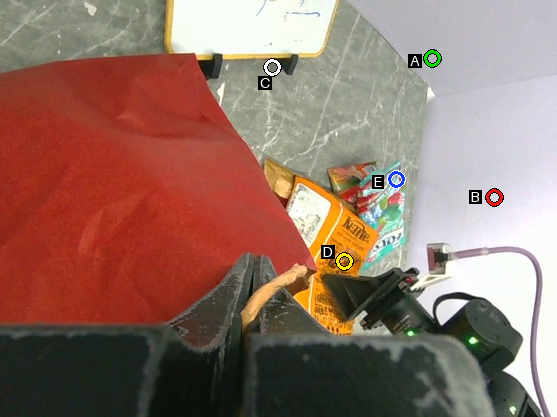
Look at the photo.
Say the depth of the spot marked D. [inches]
22.9
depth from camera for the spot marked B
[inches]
33.4
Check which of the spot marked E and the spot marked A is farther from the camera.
spot marked A
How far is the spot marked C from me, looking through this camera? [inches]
22.9
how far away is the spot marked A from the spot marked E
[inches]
15.0
